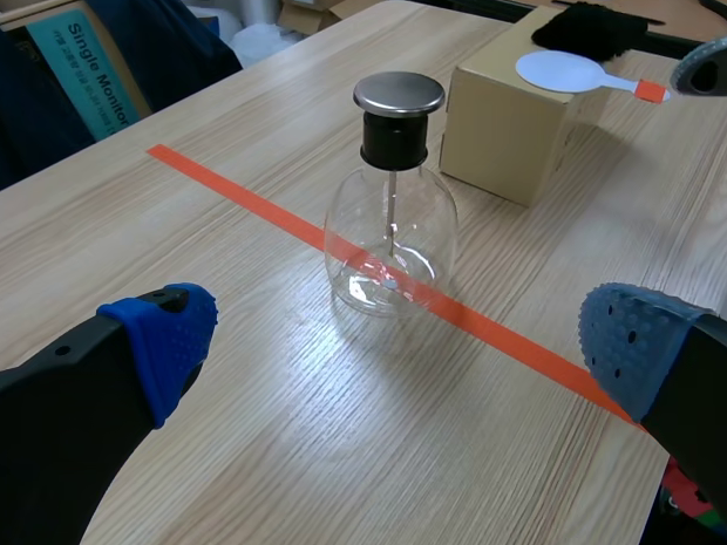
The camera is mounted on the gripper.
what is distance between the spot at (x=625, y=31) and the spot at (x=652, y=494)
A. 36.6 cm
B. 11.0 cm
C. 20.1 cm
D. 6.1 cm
A. 36.6 cm

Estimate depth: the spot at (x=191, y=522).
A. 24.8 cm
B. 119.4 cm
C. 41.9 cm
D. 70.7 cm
A. 24.8 cm

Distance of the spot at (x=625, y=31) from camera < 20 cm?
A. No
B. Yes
A. No

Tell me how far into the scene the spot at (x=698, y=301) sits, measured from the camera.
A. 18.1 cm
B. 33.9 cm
B. 33.9 cm

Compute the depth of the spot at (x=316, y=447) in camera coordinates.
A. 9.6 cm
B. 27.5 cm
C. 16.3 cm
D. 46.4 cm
B. 27.5 cm

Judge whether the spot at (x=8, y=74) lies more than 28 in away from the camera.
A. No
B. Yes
A. No

